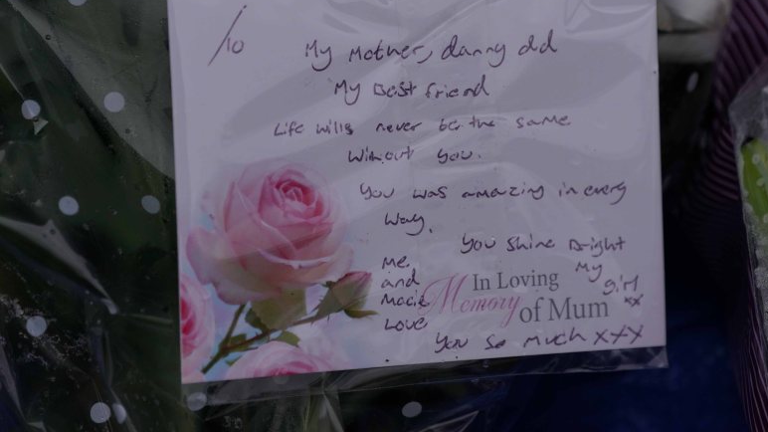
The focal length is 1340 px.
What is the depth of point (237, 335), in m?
0.335
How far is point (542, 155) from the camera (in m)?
0.342
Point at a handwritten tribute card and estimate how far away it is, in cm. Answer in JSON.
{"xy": [416, 168], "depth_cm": 34.0}
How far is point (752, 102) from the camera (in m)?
0.374
